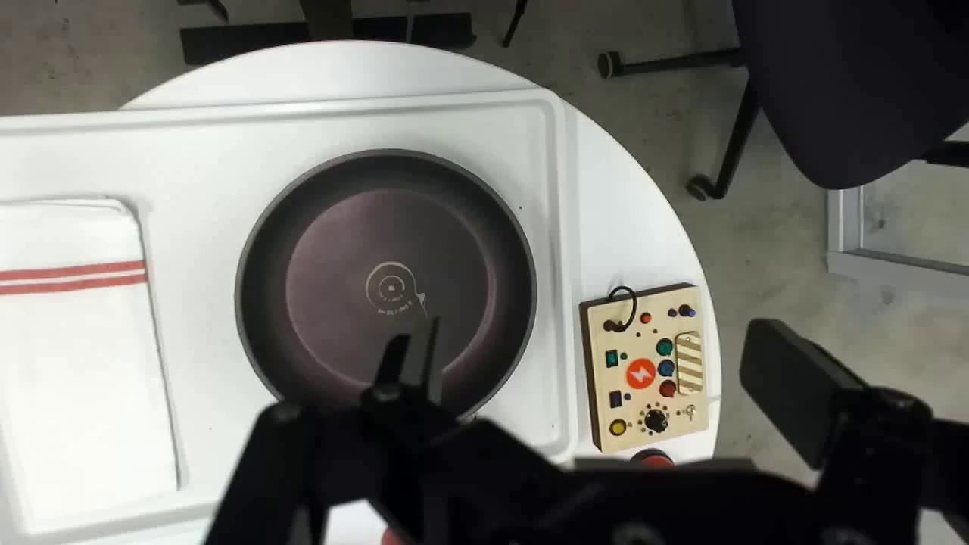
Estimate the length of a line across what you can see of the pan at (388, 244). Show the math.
Actual size ≈ 30.4 cm
Edge pixels: (237, 277), (534, 285)
Size in the image = sqrt((534 - 237)^2 + (285 - 277)^2) = 297 px
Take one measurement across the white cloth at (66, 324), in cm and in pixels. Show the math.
Actual size ≈ 34.1 cm
Edge pixels: (48, 200), (95, 512)
Size in the image = sqrt((95 - 48)^2 + (512 - 200)^2) = 316 px
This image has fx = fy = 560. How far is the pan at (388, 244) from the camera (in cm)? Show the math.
Distance = focal length * actual size / size in the image = 560 * 30.4 / 297 = 57.3 cm
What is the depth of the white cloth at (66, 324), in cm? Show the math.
Distance = focal length * actual size / size in the image = 560 * 34.1 / 316 = 60.4 cm
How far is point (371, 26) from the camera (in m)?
1.150
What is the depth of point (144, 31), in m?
1.124
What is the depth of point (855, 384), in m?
0.123
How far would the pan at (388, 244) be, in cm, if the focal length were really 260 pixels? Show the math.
Distance = focal length * actual size / size in the image = 260 * 30.4 / 297 = 26.6 cm
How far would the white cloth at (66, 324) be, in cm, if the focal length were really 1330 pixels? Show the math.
Distance = focal length * actual size / size in the image = 1330 * 34.1 / 316 = 143.5 cm
